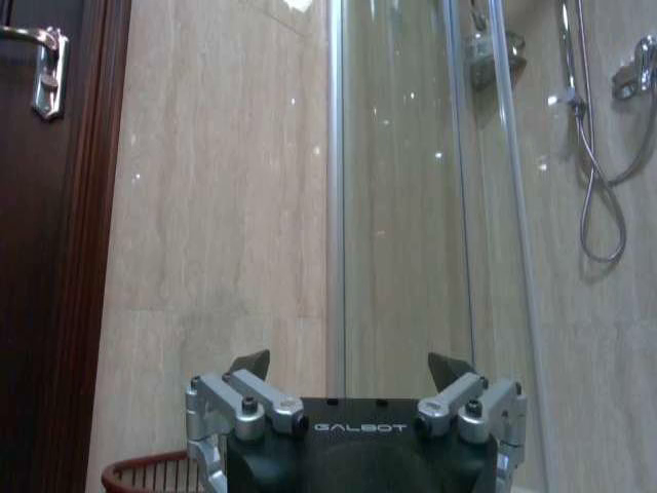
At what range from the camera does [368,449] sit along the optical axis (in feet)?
0.387

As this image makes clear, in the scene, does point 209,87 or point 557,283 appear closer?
point 209,87

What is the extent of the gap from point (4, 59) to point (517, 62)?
5.197ft

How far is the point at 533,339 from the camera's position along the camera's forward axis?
1.799 ft

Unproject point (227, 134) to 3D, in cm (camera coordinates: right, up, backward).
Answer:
(-24.5, 18.9, -76.3)

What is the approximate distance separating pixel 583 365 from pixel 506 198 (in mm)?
829

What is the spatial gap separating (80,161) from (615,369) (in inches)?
57.83

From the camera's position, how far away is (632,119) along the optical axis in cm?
110.4

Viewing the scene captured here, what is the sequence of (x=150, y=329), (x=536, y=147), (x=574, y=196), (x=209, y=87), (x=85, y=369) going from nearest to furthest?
(x=85, y=369) → (x=150, y=329) → (x=209, y=87) → (x=574, y=196) → (x=536, y=147)

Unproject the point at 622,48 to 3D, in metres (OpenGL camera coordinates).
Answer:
(0.979, 0.497, -1.147)

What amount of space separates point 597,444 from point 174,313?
127.8 centimetres

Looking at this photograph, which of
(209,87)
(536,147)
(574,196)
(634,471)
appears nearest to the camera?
(209,87)

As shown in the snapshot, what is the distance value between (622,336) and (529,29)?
968 millimetres

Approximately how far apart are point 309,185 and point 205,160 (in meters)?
0.266

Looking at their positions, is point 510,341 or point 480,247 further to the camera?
point 480,247

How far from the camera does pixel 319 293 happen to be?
85.4cm

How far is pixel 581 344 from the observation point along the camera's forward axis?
1.125m

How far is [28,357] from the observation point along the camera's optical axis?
1.906ft

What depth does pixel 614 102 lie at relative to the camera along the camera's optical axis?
1147 millimetres

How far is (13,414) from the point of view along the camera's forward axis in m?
0.566

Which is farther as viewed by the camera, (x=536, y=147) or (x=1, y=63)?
(x=536, y=147)

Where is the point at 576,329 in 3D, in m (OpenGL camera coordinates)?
(0.828, -0.220, -1.143)

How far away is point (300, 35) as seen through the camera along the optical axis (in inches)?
36.84
